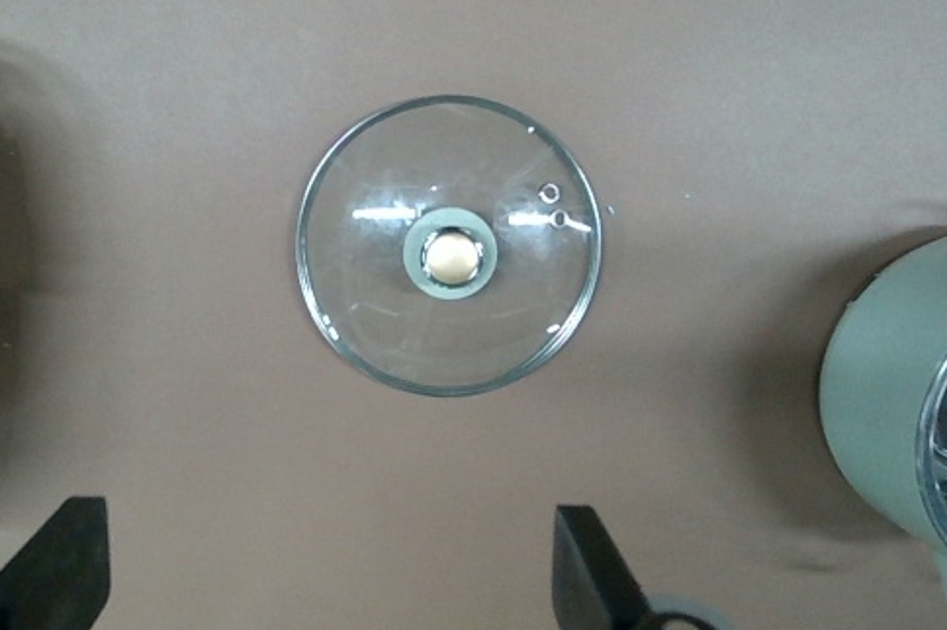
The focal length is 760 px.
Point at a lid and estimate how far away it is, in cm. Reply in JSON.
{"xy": [449, 229], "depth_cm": 55.0}
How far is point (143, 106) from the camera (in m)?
0.598
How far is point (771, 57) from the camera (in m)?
0.580
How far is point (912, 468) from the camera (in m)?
0.492
